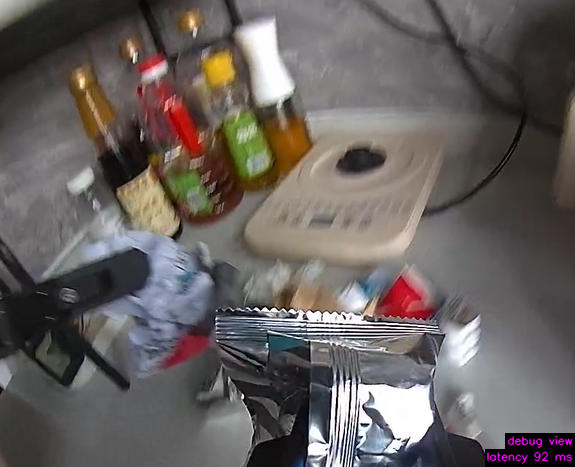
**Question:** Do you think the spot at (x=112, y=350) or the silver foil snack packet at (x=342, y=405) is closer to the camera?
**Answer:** silver foil snack packet at (x=342, y=405)

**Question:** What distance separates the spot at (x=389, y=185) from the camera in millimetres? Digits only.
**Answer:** 382

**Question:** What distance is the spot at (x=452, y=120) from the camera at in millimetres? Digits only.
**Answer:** 433

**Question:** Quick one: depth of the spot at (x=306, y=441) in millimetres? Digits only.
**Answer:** 91

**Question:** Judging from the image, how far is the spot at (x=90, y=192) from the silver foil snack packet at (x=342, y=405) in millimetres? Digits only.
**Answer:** 463

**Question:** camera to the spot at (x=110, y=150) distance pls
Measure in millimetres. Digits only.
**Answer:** 420

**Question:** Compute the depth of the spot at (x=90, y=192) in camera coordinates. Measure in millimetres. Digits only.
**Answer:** 457

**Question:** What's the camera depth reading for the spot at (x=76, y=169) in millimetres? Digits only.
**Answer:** 487

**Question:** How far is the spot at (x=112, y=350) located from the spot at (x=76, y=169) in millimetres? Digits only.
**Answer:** 261

